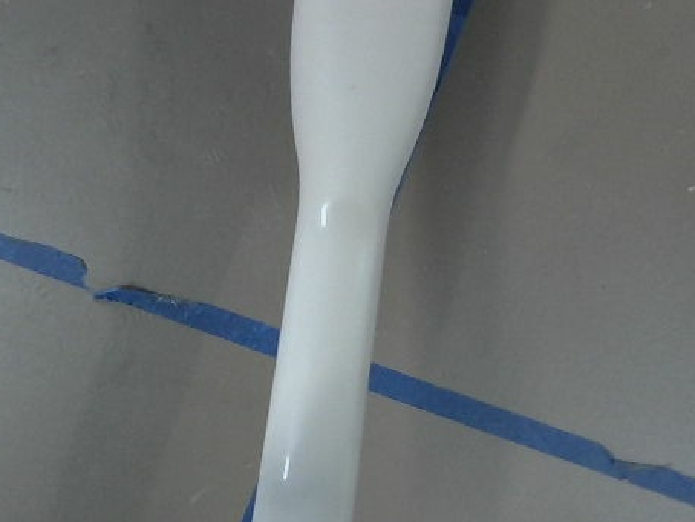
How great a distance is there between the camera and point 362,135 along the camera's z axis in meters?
0.17

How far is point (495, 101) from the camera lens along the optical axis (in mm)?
227

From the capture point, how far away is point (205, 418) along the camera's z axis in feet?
0.80

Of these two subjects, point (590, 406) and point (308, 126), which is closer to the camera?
point (308, 126)

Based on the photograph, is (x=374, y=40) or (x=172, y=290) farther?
(x=172, y=290)

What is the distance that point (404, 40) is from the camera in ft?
0.56

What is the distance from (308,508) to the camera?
166 mm

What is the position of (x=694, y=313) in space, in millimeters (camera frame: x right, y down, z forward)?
(114, 17, 241)

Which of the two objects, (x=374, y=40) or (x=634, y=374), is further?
(x=634, y=374)

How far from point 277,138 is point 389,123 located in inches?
2.50

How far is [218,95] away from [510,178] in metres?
0.10

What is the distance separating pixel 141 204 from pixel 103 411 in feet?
0.24

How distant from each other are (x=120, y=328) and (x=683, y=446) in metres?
0.20

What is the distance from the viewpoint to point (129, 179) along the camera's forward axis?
0.23 m

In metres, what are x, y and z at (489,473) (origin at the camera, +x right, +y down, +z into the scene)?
(0.049, 0.075, 0.249)

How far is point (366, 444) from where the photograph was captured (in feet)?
0.81

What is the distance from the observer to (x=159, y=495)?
24.7 cm

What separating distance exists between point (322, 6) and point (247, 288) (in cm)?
9.9

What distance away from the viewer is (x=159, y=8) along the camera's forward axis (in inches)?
8.64

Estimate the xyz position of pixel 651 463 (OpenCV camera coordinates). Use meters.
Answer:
(0.105, 0.070, 0.250)

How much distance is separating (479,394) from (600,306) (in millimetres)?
49
